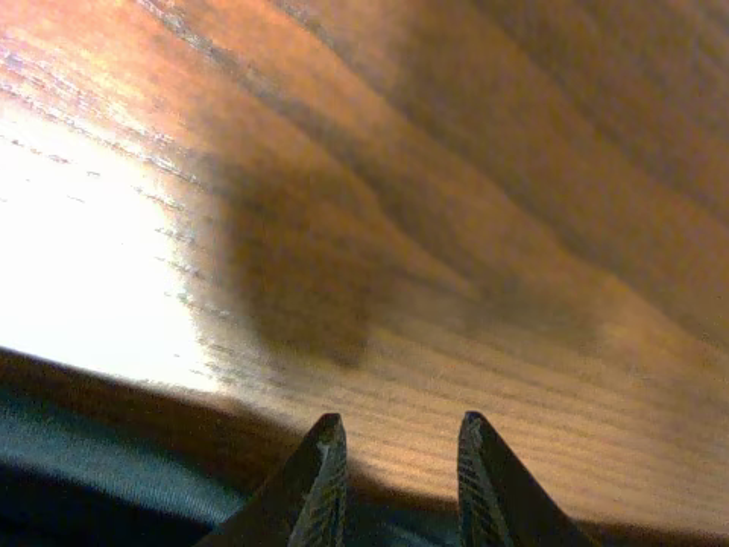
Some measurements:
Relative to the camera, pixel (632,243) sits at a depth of 0.119 m.
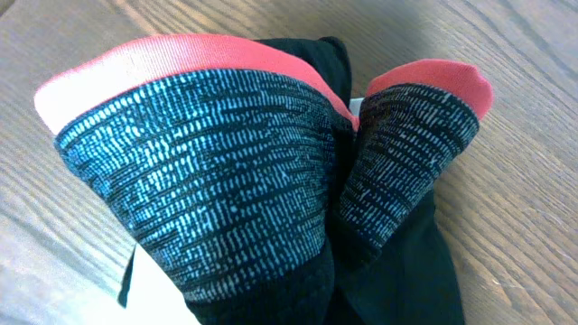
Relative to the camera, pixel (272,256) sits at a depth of 0.065 m.
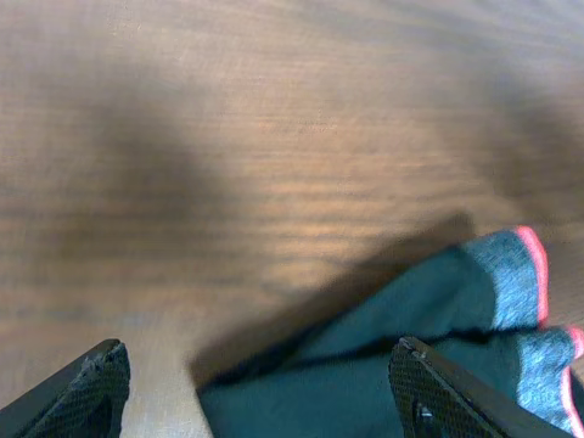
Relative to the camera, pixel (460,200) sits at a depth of 0.315 m.
